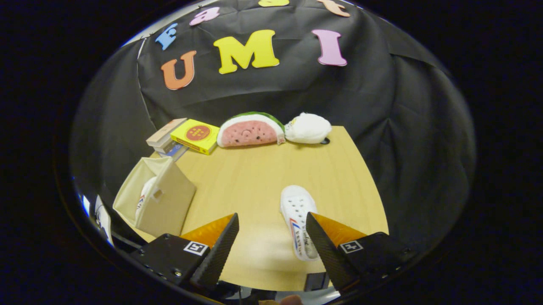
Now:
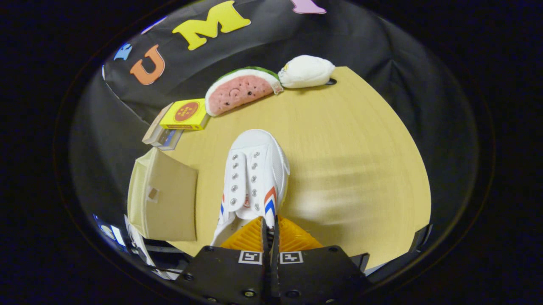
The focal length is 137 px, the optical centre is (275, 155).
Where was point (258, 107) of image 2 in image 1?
[261, 151]
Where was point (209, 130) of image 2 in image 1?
[214, 158]
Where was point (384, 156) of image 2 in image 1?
[350, 204]
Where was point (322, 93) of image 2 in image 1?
[315, 151]
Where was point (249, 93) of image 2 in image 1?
[258, 137]
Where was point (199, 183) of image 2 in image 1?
[195, 199]
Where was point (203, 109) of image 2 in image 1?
[214, 137]
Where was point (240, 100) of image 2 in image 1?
[248, 141]
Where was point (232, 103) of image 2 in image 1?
[241, 141]
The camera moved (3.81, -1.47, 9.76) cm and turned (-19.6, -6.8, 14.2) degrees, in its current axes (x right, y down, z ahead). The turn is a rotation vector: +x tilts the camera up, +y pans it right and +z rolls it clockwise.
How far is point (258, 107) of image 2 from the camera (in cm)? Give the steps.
Same point in image 1: (261, 151)
Lens distortion: too large to triangulate
Depth by eye ≈ 44.2 cm
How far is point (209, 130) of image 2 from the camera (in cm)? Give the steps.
Same point in image 1: (214, 158)
Lens distortion: too large to triangulate
Depth by eye ≈ 46.6 cm
